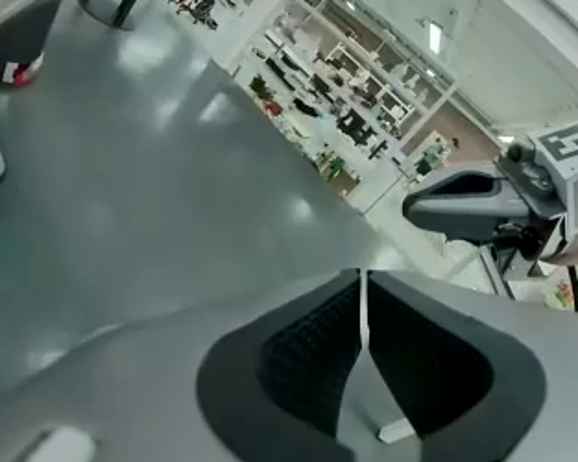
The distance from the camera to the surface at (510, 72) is 2.720 m.
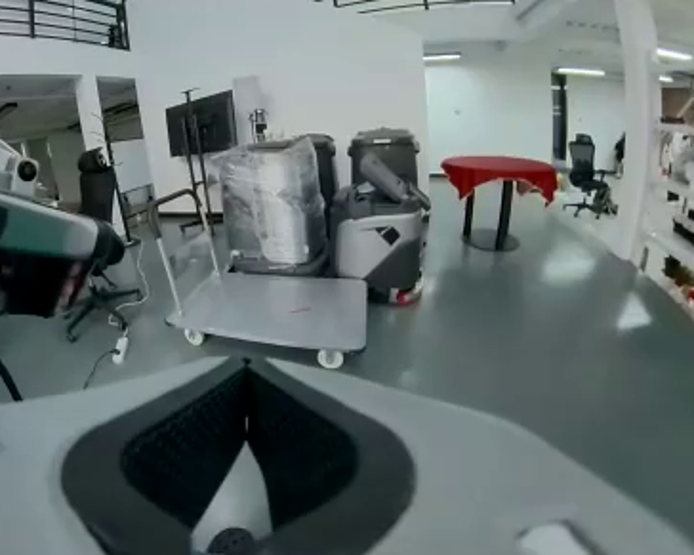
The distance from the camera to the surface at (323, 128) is 2.926 m.
